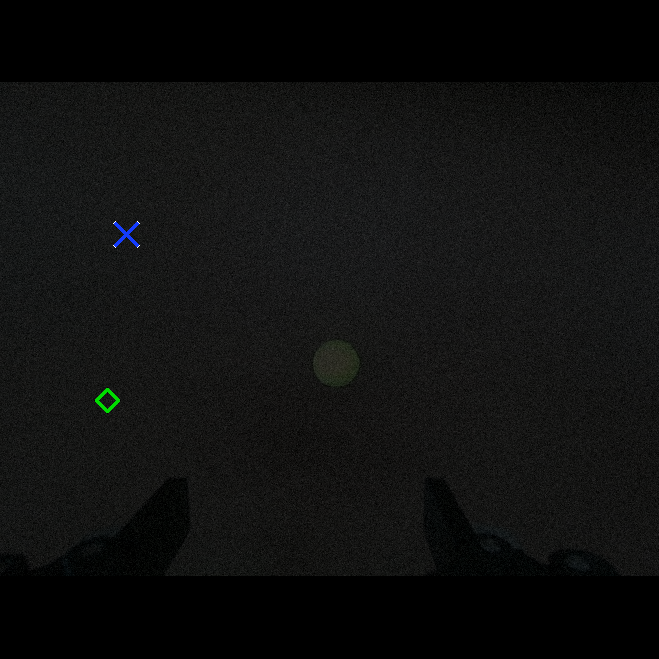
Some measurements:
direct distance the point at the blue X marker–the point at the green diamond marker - 255 millimetres
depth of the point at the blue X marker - 588 millimetres
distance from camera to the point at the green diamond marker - 613 millimetres
